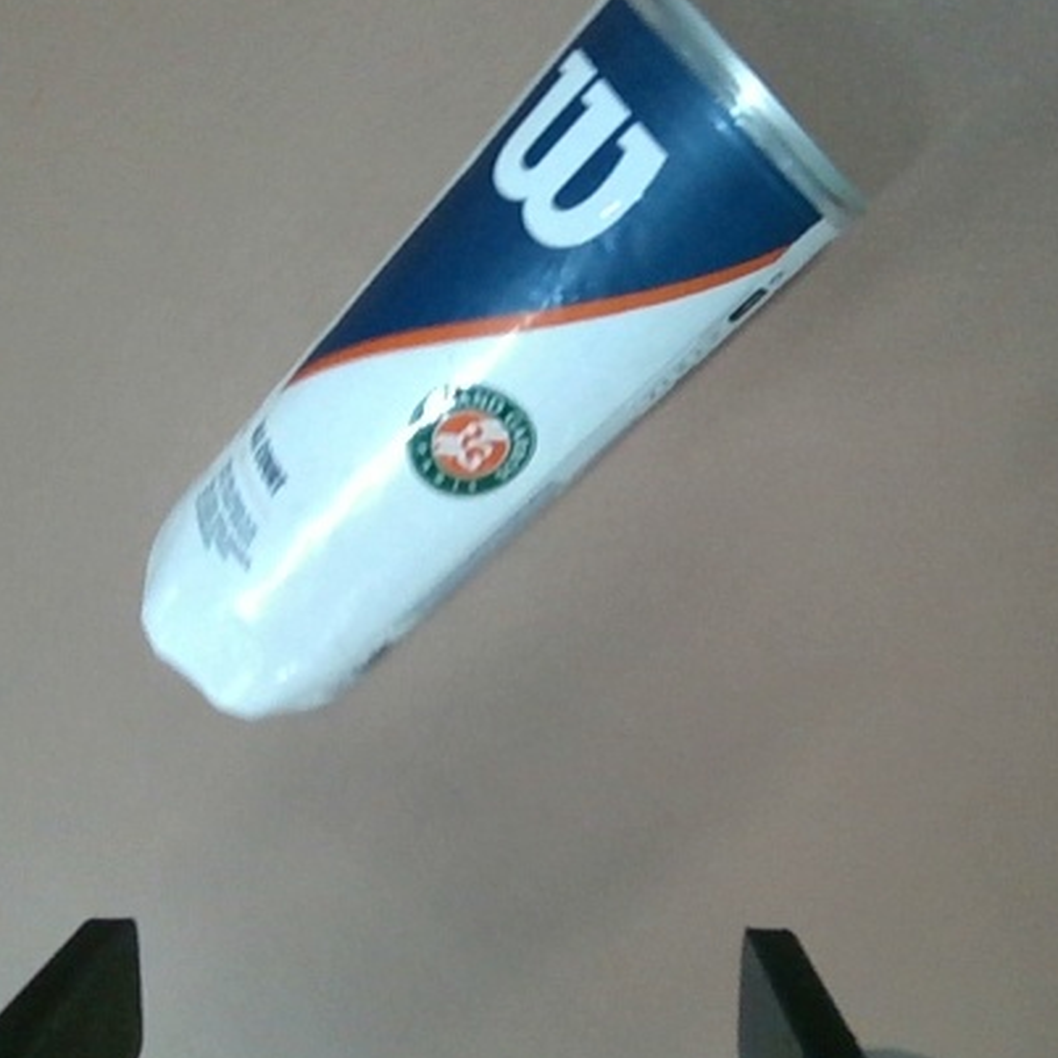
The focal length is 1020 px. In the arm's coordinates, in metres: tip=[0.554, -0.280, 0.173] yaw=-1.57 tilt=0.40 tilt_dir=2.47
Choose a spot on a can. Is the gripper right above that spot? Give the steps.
Can: pixel (485, 364)
Spot straight below the gripper: (611, 585)
Gap right in the image ≈ -0.018 m
Gap up in the image ≈ 0.082 m
Image right, in the arm's axes = (cos(yaw), sin(yaw)) = (cos(-1.57), sin(-1.57)) = (0.001, -1.000)
Image up, in the arm's axes = (-sin(yaw), cos(yaw)) = (1.000, 0.001)
Move = gap right · image right + gap up · image up = -0.018 · (0.001, -1.000) + 0.082 · (1.000, 0.001) = (0.082, 0.018) m
Target = tip + move = (0.554, -0.280) + (0.082, 0.018) = (0.636, -0.262) m
Distance to move = √(0.082² + 0.018²) = 0.084 m
Lined up (within 0.02 m)? 0.084 ≥ 0.02, so no
